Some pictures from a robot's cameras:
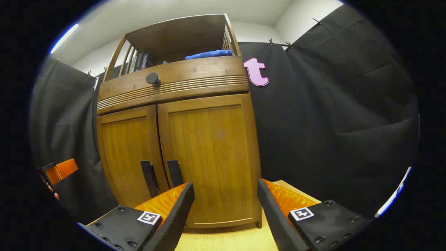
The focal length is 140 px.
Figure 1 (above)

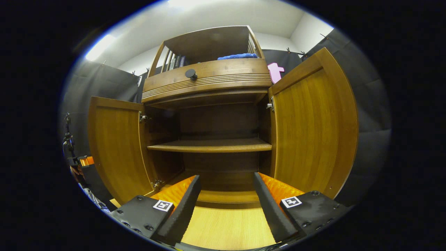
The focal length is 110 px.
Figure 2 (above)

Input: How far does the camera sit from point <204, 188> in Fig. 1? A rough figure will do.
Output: It's roughly 14 inches from the lens.
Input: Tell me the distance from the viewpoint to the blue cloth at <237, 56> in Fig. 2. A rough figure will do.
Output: 6 inches, roughly.
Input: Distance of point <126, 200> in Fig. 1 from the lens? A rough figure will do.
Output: The camera is 13 inches from point <126, 200> in Fig. 1.
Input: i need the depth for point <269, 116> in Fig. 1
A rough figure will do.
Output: Around 38 inches.
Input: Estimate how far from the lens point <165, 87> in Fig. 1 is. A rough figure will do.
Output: About 15 inches from the camera.
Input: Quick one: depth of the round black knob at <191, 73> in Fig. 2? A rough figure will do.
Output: That's 5 inches.
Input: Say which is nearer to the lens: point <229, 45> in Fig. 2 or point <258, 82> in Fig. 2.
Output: Point <258, 82> in Fig. 2 is closest.
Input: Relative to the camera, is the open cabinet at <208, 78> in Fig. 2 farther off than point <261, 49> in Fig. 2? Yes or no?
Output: No
